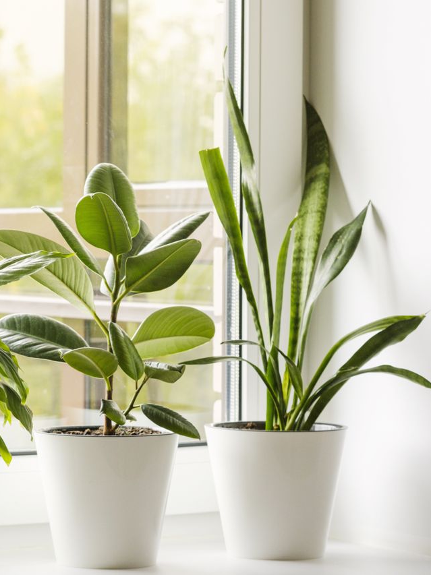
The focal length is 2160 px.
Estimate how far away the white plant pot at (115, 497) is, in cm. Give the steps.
Opposite edges: (94, 425), (94, 568)
Actual size ≈ 14.5 cm
Size in pixels = 568 − 425 = 143 px
Distance = focal length × actual size / size in pixels = 2160 × 14.5 / 143 = 219.0 cm
